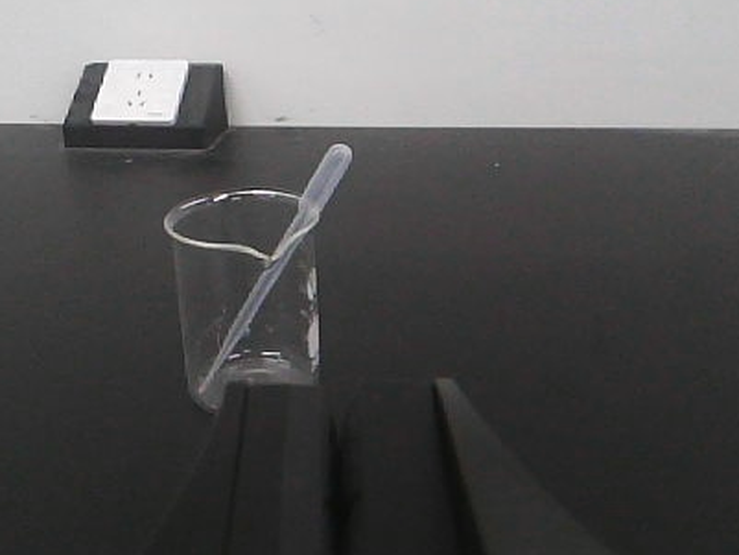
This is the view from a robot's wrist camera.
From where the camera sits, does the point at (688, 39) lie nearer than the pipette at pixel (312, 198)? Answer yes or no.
no
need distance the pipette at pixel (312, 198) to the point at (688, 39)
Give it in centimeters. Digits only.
58.7
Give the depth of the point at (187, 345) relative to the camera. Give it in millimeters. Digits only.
446
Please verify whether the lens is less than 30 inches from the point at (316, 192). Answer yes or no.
yes
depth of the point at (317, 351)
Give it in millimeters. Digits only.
510
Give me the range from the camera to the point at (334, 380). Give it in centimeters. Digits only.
48.1
